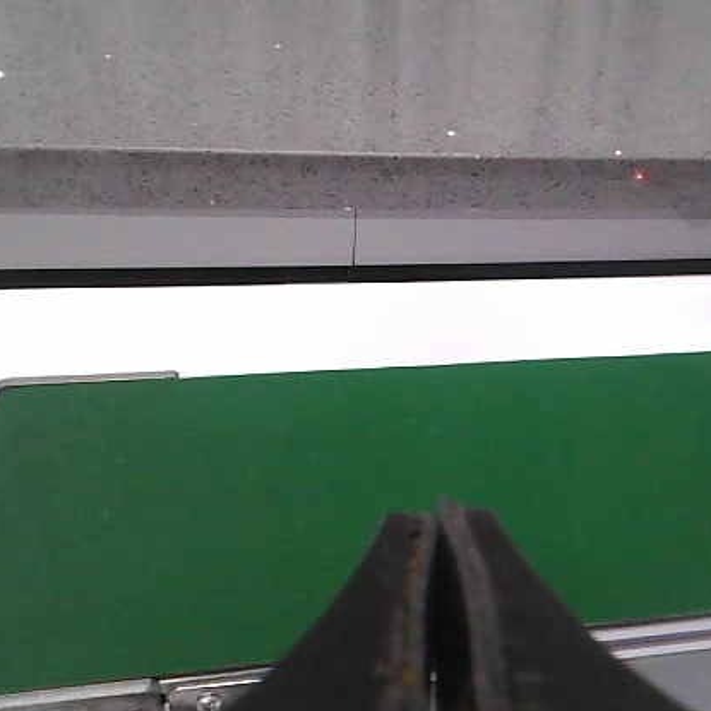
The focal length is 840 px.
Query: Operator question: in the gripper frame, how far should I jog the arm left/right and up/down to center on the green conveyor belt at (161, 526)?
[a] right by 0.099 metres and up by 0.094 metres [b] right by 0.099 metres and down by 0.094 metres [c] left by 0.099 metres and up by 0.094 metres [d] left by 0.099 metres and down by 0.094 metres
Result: [d] left by 0.099 metres and down by 0.094 metres
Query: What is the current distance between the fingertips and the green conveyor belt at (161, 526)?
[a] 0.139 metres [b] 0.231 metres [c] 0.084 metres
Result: [b] 0.231 metres
